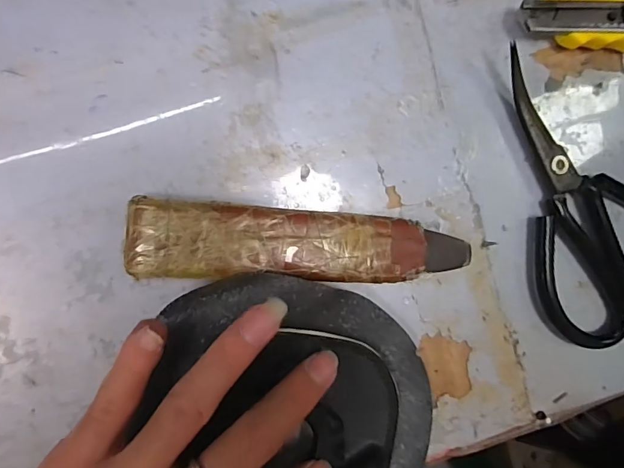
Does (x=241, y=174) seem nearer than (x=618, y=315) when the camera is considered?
Yes

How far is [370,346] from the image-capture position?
248mm

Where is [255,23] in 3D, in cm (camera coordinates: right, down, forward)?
(-3.1, -11.4, 23.3)

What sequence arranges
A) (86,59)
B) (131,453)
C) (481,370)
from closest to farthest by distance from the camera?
(131,453), (86,59), (481,370)

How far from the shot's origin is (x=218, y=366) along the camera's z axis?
0.174m

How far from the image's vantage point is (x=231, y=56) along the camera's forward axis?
0.753ft

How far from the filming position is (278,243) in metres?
0.225

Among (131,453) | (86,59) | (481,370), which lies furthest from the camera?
(481,370)

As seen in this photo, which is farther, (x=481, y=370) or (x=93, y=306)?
(x=481, y=370)

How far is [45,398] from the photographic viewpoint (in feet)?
0.705

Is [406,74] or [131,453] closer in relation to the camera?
[131,453]

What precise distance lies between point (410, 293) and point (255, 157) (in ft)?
0.393

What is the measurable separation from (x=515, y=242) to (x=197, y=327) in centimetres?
19.7

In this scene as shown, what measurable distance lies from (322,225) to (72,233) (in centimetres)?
13.1

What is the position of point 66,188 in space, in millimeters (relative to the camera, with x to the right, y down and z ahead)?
(-127, -24, 214)

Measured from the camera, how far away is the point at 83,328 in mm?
218

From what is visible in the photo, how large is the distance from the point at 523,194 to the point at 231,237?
18.3 centimetres

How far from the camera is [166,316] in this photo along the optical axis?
0.204 metres

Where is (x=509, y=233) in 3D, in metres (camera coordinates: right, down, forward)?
(0.119, -0.001, 0.277)

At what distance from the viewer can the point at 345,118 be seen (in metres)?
0.247

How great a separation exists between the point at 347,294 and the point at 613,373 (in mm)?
199

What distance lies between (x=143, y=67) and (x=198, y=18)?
0.129 ft

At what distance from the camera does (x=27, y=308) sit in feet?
0.697
